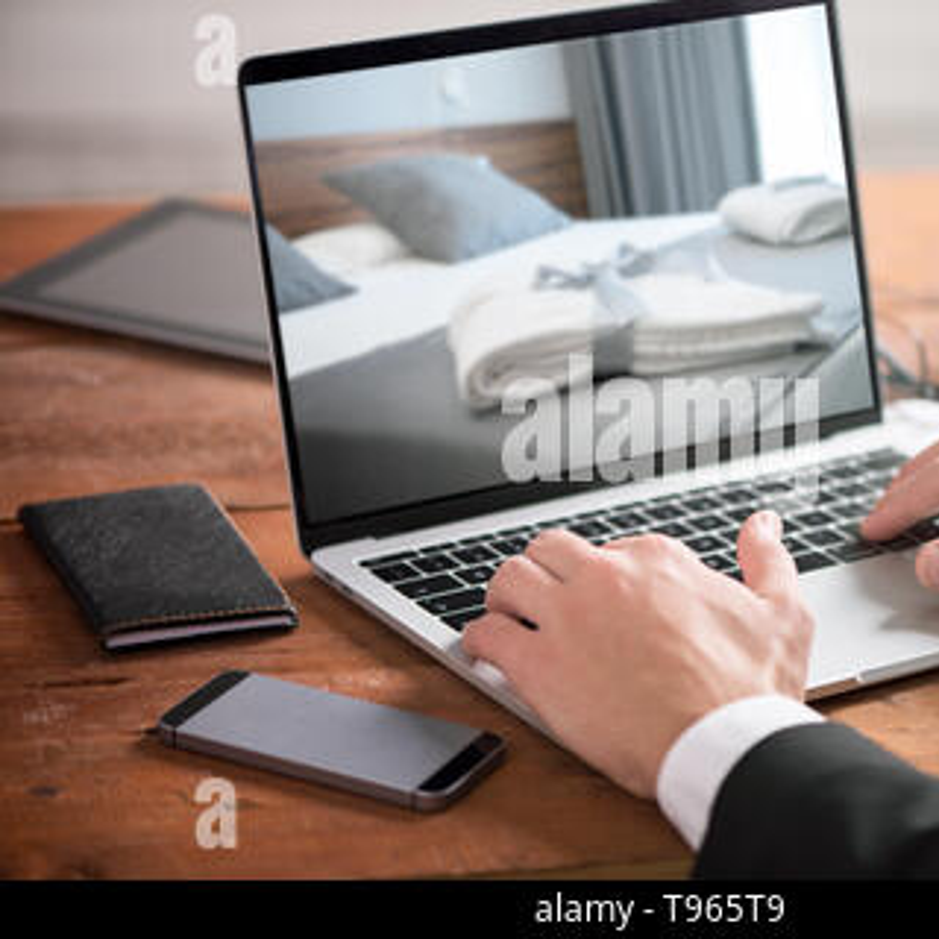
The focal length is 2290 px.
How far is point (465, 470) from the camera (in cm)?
98.7
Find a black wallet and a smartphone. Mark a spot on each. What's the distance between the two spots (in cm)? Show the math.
Black wallet: pixel (156, 564), depth ≈ 94.2 cm
Smartphone: pixel (333, 740), depth ≈ 84.7 cm
Difference across the image ≈ 10.5 cm
Depth difference = 94.2 - 84.7 = 9.5 cm
Straight-line distance = √(difference across the image² + depth difference²) = √(10.5² + 9.5²) = 14.2 cm
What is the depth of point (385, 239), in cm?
97.5
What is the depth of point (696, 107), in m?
1.02
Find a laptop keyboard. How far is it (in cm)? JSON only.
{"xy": [693, 526], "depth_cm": 97.6}
